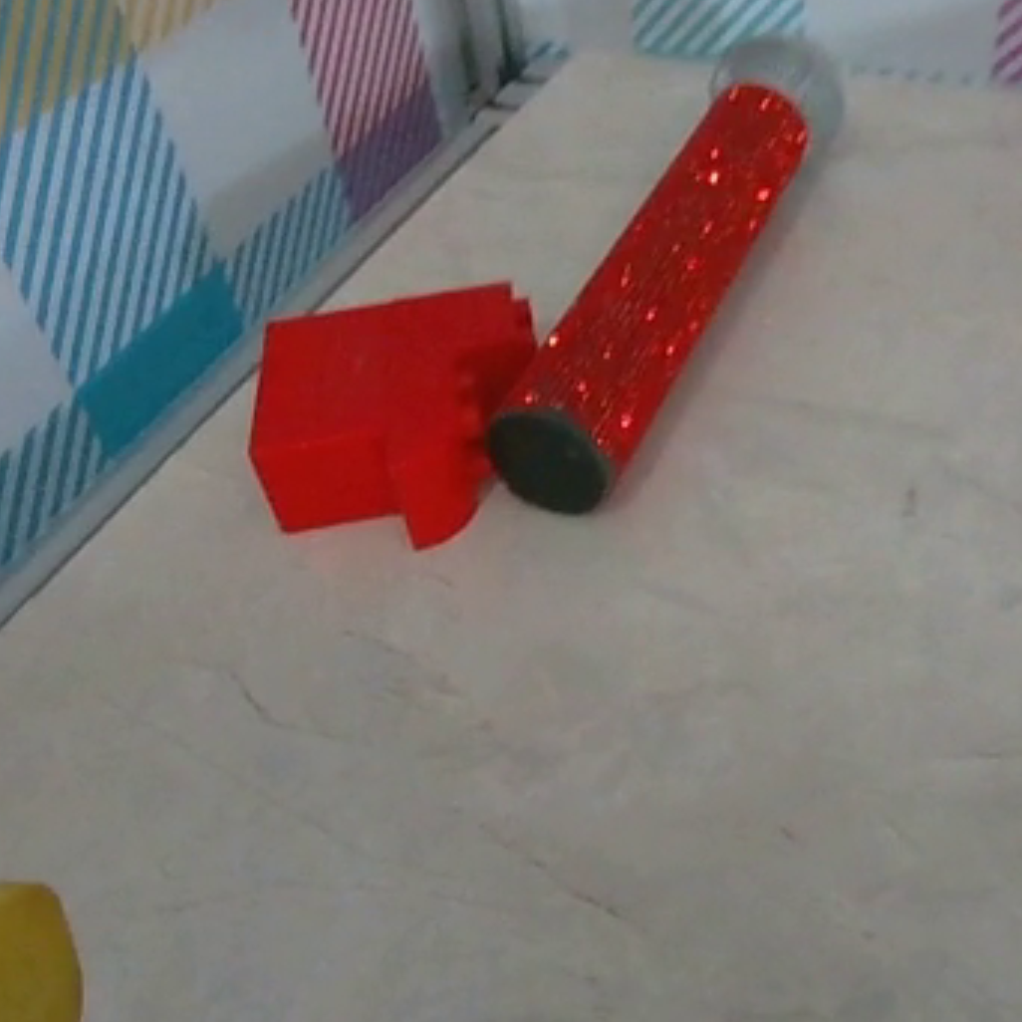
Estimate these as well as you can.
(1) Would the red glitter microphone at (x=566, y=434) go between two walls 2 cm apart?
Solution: no
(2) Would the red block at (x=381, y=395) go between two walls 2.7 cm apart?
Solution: no
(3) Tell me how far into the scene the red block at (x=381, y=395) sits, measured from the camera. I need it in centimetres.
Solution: 32.5 cm
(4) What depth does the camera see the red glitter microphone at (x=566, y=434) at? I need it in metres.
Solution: 0.308 m
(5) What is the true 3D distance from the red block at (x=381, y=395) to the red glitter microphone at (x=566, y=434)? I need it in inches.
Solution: 2.2 in
